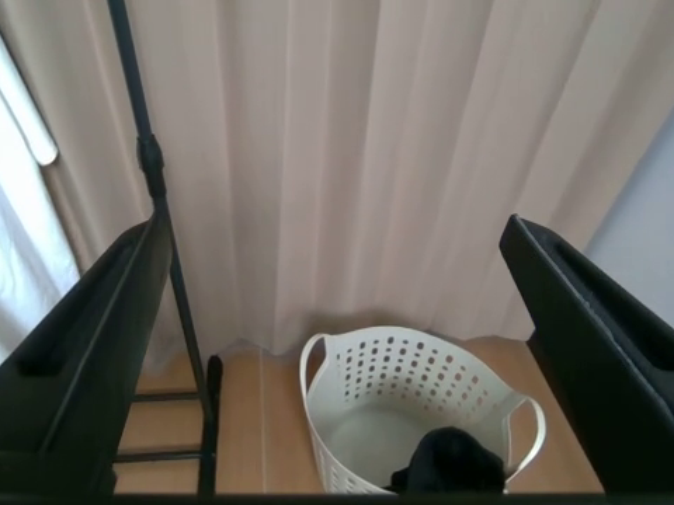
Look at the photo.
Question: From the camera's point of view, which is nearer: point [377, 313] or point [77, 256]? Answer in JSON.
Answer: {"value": "point [77, 256]"}

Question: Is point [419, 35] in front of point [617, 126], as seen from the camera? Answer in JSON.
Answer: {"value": true}

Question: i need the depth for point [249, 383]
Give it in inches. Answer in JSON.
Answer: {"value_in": 49.1}

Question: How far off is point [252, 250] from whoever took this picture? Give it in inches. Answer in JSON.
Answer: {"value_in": 41.0}

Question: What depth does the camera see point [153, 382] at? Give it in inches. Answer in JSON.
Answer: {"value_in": 47.7}

